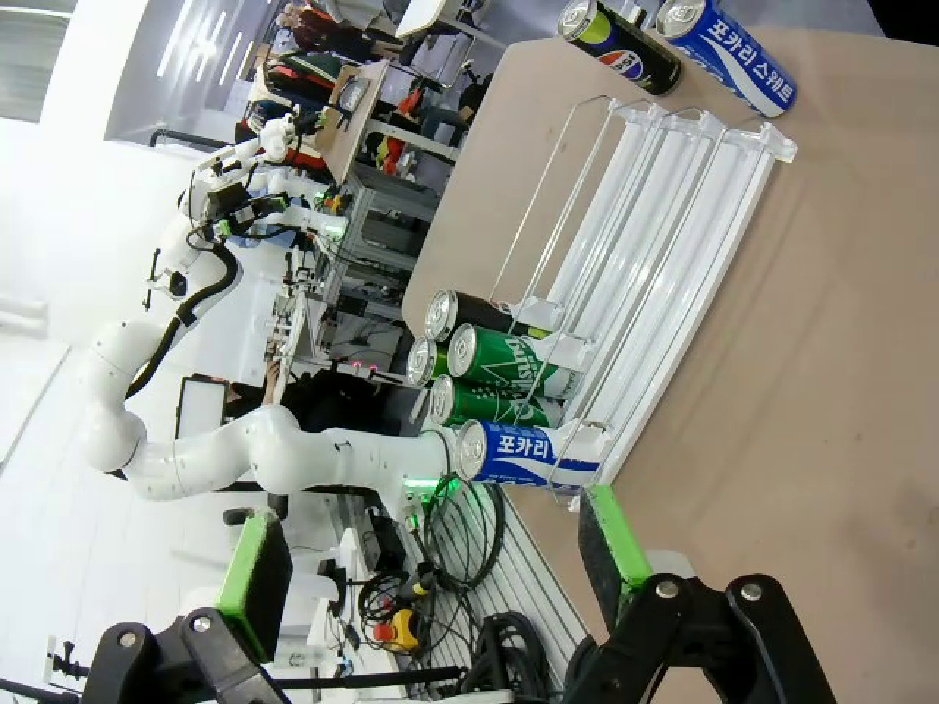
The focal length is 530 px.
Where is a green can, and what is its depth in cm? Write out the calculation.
Pixel: (487, 358)
Edges: (508, 389), (521, 338)
Size in pixels = √((521 - 508)² + (389 - 338)²) = 53 px
Real size ≈ 5.0 cm
Depth = focal length × real size / size in pixels = 530 × 5.0 / 53 = 50.0 cm
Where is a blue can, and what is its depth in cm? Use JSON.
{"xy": [696, 28], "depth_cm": 30.9}
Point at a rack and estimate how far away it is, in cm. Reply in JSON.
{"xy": [677, 197], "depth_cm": 46.9}
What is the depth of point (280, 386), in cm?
247.8
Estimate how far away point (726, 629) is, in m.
0.088
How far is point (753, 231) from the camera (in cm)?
39.5
